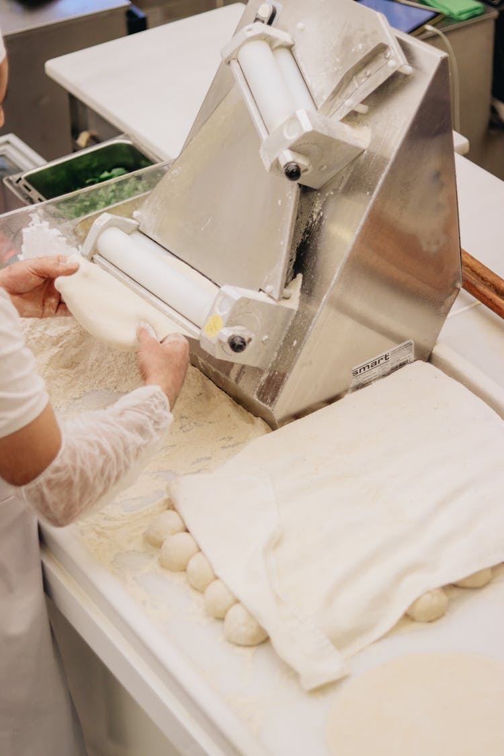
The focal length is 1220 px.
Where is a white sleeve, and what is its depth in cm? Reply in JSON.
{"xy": [99, 455], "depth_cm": 170.2}
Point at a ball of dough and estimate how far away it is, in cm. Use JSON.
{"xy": [429, 606], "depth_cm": 169.9}
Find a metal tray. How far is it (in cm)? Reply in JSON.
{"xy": [78, 170], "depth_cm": 265.2}
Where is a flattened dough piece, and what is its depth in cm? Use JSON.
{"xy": [110, 308], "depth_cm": 191.5}
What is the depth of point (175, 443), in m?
1.97
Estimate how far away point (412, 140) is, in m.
1.82
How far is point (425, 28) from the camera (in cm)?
330.6
